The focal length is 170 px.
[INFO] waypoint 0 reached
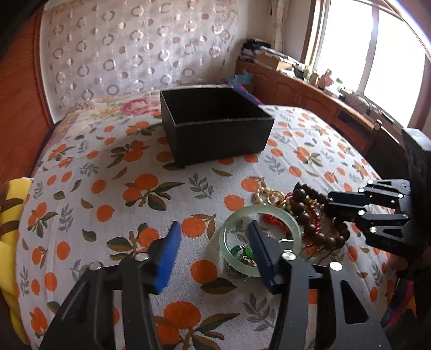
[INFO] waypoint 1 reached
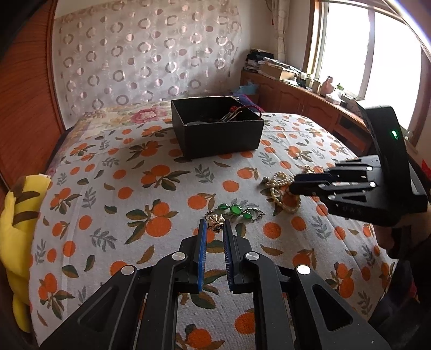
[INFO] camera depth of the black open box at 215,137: 22.9cm
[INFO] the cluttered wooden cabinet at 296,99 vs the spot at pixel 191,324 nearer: the spot at pixel 191,324
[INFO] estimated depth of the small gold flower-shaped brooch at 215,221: 17.1cm
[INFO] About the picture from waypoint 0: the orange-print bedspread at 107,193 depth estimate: 15.7cm
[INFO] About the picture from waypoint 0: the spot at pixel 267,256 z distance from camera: 7.7cm
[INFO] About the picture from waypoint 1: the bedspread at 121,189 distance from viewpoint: 19.3cm
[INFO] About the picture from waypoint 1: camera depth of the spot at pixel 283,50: 149.3cm
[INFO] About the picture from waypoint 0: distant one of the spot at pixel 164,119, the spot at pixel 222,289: the spot at pixel 164,119
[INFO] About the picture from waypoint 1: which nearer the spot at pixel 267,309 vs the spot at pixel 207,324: the spot at pixel 267,309
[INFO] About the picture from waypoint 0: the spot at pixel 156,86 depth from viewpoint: 167.4cm
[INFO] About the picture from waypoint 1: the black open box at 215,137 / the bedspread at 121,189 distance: 14.8cm
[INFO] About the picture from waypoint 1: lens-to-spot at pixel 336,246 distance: 15.2cm
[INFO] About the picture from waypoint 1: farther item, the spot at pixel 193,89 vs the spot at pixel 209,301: the spot at pixel 193,89
